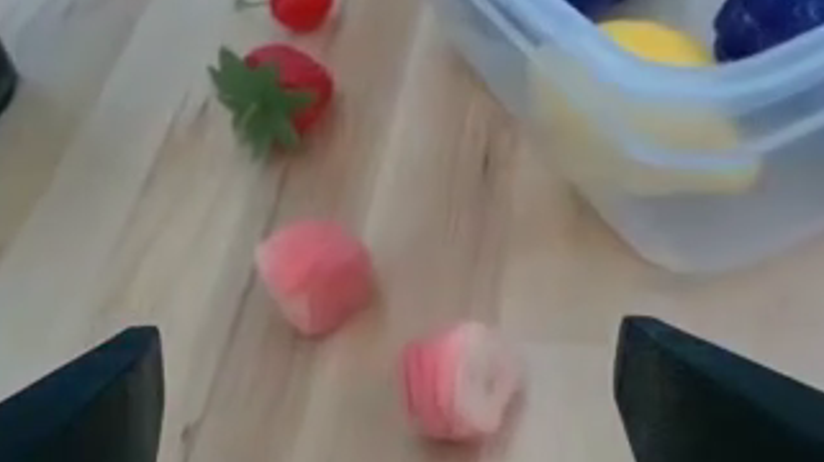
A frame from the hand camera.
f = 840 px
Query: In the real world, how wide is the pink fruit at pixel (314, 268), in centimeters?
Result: approximately 3 centimeters
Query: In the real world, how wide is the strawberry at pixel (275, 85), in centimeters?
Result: approximately 4 centimeters
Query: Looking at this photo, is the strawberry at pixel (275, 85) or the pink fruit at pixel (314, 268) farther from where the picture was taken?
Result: the strawberry
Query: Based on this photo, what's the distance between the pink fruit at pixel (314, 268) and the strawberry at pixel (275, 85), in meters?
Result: approximately 0.07 meters
